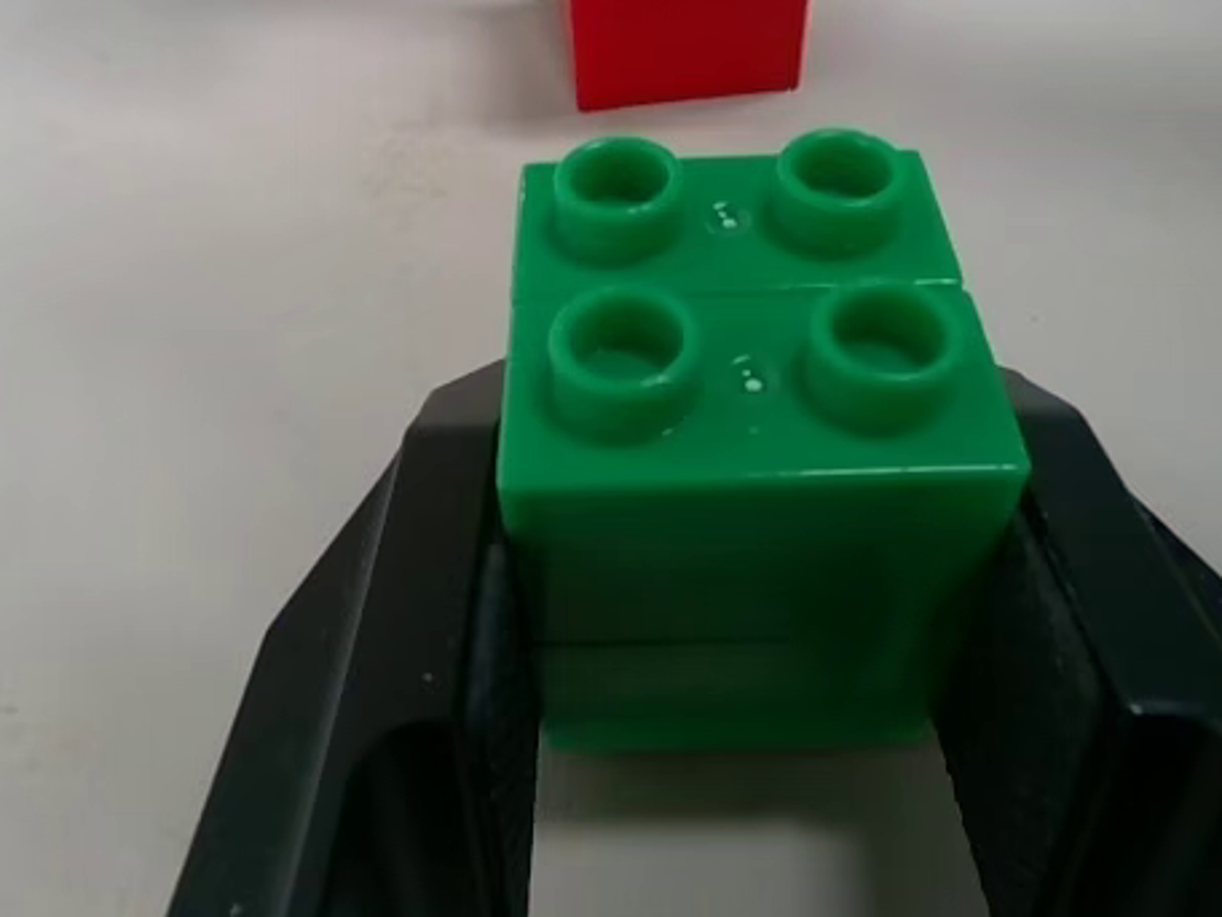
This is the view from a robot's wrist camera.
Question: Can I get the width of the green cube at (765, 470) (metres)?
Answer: 0.032 metres

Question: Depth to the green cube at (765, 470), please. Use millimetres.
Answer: 64 millimetres

